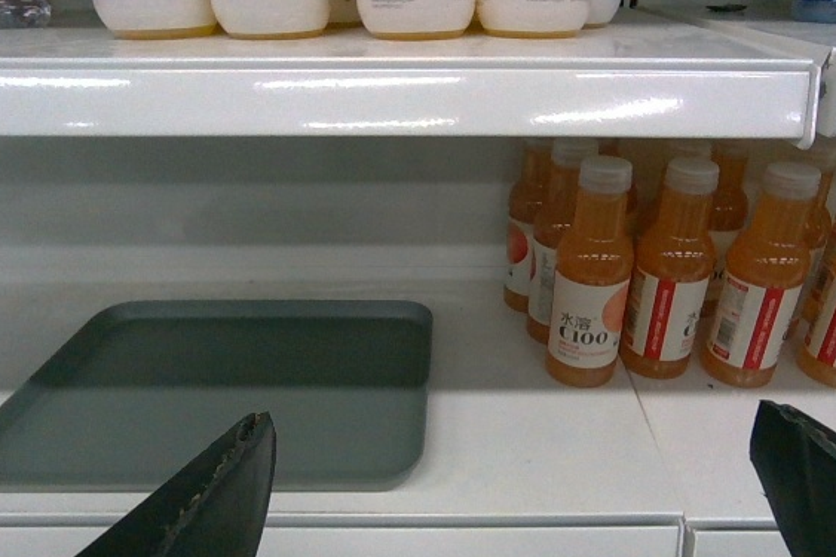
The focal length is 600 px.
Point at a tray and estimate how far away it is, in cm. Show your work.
Pixel: (112, 376)
Edges: (12, 395), (425, 395)
Size in pixels = 425 - 12 = 413 px
Physical size ≈ 34.9 cm
Distance = focal length · physical size / size in pixels = 600 · 34.9 / 413 = 50.7 cm
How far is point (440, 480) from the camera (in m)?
0.432
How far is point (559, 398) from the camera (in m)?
0.514
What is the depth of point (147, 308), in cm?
62.6
